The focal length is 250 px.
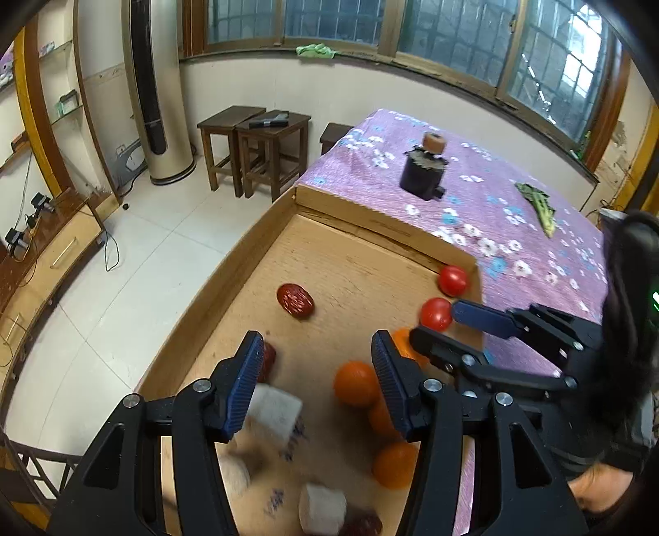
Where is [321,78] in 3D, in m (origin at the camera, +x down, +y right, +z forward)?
(-1.030, 0.023, 1.081)

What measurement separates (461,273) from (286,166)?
4.892 feet

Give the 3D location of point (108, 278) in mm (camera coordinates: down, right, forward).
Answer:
(43, -1124, 1033)

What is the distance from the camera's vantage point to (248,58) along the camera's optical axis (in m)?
1.077

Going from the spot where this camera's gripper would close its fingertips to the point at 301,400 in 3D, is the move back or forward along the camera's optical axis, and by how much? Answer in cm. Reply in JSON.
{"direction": "forward", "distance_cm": 2.7}

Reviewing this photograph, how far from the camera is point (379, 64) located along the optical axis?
3.025 ft

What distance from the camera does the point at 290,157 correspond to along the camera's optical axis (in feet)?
4.897

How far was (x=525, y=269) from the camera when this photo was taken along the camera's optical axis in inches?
9.73

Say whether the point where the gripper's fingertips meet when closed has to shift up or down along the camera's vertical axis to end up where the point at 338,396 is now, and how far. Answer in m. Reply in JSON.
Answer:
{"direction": "down", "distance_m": 0.045}

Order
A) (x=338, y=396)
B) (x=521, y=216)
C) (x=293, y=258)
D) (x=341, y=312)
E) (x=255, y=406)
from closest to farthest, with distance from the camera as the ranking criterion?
(x=255, y=406), (x=338, y=396), (x=341, y=312), (x=293, y=258), (x=521, y=216)

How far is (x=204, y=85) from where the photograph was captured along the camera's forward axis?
1275 mm

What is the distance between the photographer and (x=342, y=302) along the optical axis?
21.0cm

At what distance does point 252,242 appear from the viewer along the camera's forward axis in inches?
7.98

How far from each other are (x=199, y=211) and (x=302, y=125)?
2.532ft

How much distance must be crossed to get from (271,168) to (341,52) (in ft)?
2.449

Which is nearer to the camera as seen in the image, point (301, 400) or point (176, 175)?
point (301, 400)

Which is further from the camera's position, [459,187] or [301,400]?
[459,187]

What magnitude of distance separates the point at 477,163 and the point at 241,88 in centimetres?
145.2

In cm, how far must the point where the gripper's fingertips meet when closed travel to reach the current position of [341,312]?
7.7

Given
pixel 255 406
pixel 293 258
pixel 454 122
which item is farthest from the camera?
pixel 454 122

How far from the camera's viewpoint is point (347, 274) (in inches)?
8.98

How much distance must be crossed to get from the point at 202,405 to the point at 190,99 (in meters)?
2.048

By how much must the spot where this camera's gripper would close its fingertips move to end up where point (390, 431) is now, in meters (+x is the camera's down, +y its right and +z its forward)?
(0.069, 0.048, 0.005)

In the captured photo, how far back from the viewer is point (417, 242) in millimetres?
234

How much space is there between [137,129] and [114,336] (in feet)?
4.899

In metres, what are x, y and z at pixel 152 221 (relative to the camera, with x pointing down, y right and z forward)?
(-0.303, -1.014, 1.307)

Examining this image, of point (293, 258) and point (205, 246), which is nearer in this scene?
point (293, 258)
